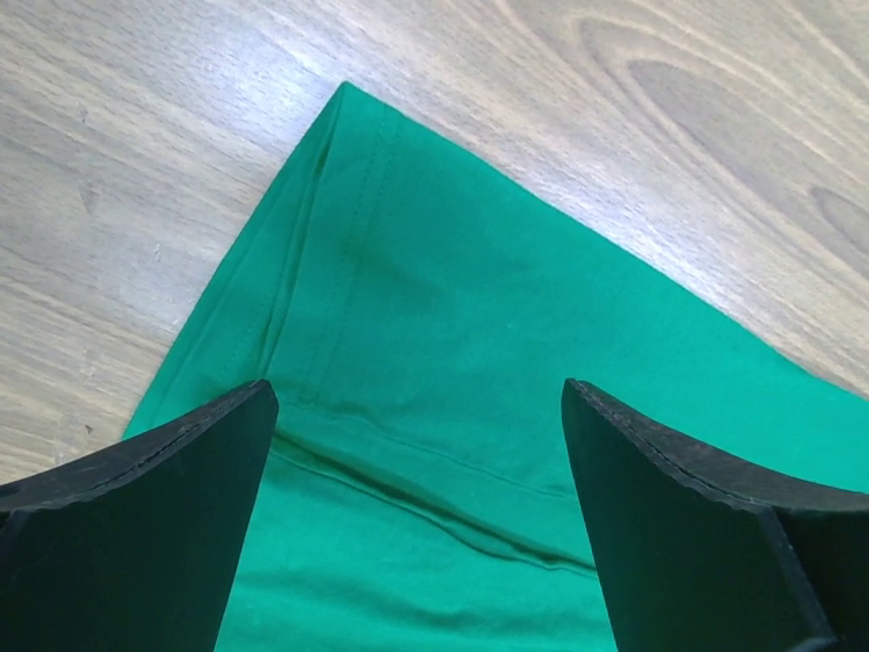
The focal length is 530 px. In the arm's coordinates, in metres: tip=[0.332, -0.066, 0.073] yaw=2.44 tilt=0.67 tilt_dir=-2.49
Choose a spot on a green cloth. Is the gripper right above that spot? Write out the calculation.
Green cloth: pixel (417, 306)
Spot straight below the gripper: (397, 339)
Gap right in the picture ≈ 0.008 m
Gap up in the picture ≈ 0.014 m
Picture right, in the arm's axes = (cos(yaw), sin(yaw)) = (cos(2.44), sin(2.44)) = (-0.764, 0.645)
Picture up, in the arm's axes = (-sin(yaw), cos(yaw)) = (-0.645, -0.764)
Move = gap right · picture right + gap up · picture up = 0.008 · (-0.764, 0.645) + 0.014 · (-0.645, -0.764) = (-0.015, -0.006) m
Target = tip + move = (0.332, -0.066) + (-0.015, -0.006) = (0.317, -0.072) m
Length of the move = √((-0.015)² + (-0.006)²) = 0.016 m
Lined up (within 0.02 m)? 0.016 < 0.02, so yes
